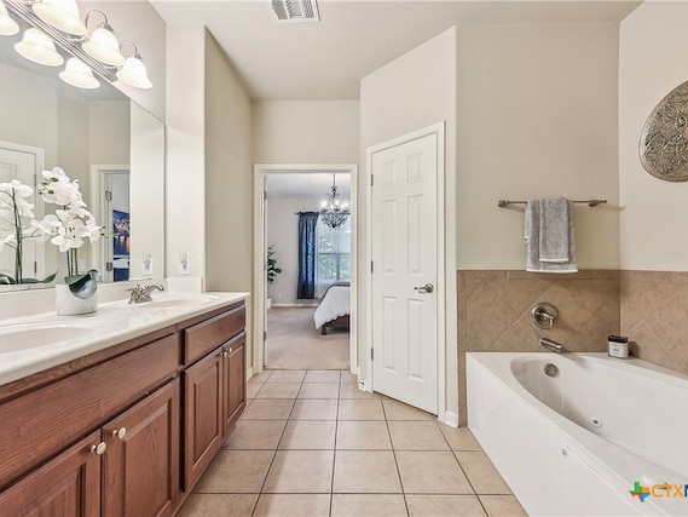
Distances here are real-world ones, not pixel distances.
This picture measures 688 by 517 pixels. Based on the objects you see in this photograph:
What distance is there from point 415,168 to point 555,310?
133 cm

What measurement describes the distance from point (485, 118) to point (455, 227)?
0.74 metres

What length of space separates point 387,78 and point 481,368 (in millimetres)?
2229

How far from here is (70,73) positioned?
4.40 feet

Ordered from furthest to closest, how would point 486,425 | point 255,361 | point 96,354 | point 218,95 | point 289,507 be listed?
point 255,361 → point 218,95 → point 486,425 → point 289,507 → point 96,354

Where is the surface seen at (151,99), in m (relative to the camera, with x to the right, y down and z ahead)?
(-1.20, -0.99, 1.89)

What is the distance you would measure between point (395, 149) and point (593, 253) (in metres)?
1.51

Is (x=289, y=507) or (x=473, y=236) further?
(x=473, y=236)

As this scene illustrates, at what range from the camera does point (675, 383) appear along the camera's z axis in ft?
4.70

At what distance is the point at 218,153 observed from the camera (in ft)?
7.30

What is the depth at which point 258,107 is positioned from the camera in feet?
9.75

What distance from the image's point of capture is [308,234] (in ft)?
23.2

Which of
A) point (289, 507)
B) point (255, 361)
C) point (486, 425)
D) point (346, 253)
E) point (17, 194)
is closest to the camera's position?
point (17, 194)

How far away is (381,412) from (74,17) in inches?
106

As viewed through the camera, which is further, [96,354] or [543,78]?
[543,78]

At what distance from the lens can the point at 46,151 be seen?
1.23m

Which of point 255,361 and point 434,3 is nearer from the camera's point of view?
point 434,3

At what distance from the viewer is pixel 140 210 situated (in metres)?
1.79

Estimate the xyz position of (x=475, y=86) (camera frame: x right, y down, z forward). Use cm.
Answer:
(87, -113, 197)

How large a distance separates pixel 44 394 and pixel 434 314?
75.8 inches

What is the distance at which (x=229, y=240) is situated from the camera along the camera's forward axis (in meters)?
2.39

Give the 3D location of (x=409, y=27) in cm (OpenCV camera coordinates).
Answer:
(44, -154, 200)

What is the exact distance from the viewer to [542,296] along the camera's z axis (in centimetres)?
194
